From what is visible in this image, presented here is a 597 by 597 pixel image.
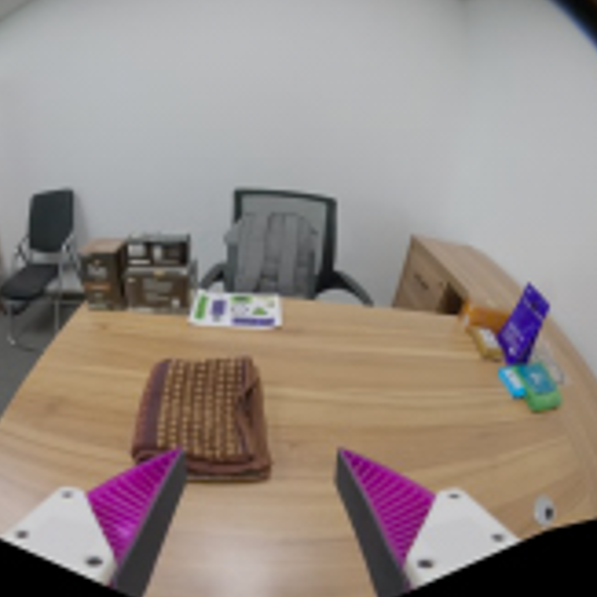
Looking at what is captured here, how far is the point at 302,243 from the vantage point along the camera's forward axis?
1.16 m

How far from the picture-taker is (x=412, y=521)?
81 mm

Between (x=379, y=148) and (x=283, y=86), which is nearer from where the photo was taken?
(x=283, y=86)

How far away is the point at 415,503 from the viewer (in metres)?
0.09

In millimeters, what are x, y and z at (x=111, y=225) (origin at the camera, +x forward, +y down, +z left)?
(1663, -473, 1103)

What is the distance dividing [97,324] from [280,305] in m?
0.41

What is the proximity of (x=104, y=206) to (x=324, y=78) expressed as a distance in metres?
1.45

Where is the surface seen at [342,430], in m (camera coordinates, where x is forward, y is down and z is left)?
(0.456, 0.198, -0.071)

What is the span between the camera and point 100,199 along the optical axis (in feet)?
5.17

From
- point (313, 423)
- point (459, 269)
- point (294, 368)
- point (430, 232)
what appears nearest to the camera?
point (313, 423)

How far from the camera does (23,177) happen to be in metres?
1.37

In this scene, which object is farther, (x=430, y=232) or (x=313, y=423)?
(x=430, y=232)

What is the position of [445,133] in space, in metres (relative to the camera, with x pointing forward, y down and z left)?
(1.617, -1.027, -0.918)

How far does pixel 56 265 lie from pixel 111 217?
45.0 centimetres

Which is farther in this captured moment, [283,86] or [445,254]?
[283,86]

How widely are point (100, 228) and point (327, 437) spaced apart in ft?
6.09

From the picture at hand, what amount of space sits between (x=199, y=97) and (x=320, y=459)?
1.73 meters

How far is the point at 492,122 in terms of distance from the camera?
52.91 inches

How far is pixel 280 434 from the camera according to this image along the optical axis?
434 mm

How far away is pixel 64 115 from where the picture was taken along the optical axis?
126.0 cm

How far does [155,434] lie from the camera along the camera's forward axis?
332 mm

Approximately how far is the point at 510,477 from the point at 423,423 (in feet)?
0.69

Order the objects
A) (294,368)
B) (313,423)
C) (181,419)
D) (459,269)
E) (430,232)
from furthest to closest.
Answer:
(430,232) → (459,269) → (294,368) → (313,423) → (181,419)
